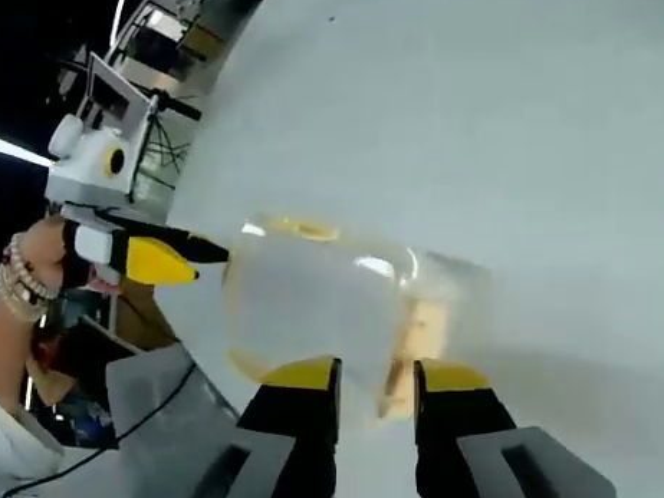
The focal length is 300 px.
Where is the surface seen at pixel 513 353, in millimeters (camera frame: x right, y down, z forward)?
(107, 66, 152)

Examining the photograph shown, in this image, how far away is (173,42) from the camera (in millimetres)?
3608

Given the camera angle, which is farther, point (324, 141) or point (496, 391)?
point (324, 141)

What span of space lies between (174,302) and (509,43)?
26.71 inches

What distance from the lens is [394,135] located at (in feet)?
0.812

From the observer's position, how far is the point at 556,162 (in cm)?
14.9

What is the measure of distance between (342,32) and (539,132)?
1.065ft

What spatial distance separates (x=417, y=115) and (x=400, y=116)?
0.018 m

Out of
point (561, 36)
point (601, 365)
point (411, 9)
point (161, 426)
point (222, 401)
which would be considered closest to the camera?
point (601, 365)

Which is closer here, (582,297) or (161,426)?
(582,297)

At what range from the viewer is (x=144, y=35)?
324.8cm

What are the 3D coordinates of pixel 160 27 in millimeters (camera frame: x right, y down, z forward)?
(-2955, -3436, 3358)

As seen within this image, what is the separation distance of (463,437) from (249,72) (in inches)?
26.98

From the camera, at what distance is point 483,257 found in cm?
17.8

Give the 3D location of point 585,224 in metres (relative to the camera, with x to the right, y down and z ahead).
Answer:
(0.147, -0.012, 0.132)

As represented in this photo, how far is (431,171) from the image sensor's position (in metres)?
0.216

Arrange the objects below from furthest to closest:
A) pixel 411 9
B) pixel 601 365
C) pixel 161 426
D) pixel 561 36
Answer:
pixel 161 426 > pixel 411 9 > pixel 561 36 > pixel 601 365

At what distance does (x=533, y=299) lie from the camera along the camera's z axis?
15.0 centimetres

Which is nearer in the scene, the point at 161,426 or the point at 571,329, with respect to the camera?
the point at 571,329

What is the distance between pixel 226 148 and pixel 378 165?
37.0cm

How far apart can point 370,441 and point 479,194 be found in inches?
8.15

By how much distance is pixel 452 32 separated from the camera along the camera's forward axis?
0.222 m

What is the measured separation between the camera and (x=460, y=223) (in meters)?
0.193
